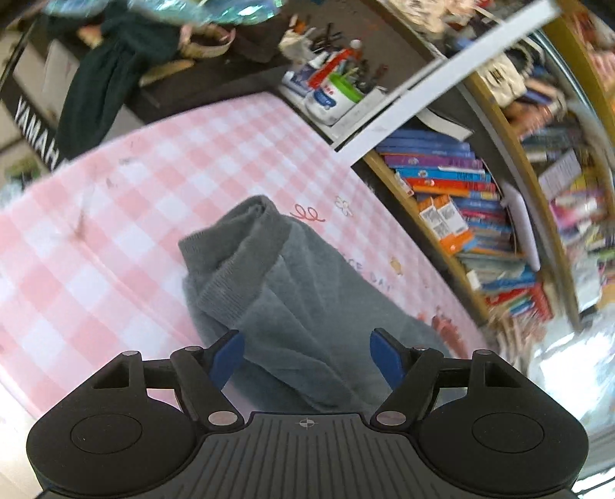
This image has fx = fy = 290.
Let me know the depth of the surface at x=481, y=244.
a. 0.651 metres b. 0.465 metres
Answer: a
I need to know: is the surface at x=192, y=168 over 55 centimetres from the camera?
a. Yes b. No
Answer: b
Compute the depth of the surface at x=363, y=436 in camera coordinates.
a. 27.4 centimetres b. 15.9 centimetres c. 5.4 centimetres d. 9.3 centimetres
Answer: c
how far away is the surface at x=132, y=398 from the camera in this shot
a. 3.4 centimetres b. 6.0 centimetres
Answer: b
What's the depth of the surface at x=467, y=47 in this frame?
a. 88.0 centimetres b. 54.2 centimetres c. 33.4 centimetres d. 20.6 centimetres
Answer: c
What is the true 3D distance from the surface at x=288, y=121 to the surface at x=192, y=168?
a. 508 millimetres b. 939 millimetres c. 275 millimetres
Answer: c
